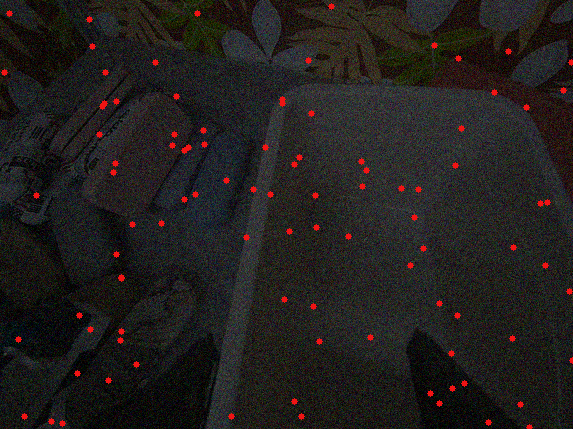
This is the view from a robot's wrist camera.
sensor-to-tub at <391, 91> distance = 208 mm.
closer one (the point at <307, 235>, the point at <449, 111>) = The point at <449, 111>.
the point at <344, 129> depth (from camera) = 243 mm.
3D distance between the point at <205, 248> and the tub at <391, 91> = 299 mm.
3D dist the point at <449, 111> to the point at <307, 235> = 213 mm.
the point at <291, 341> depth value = 285 mm.
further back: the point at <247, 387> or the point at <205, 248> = The point at <205, 248>.
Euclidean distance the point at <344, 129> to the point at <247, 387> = 219 mm.
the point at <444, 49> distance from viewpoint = 413 mm.
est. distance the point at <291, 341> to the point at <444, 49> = 519 mm.
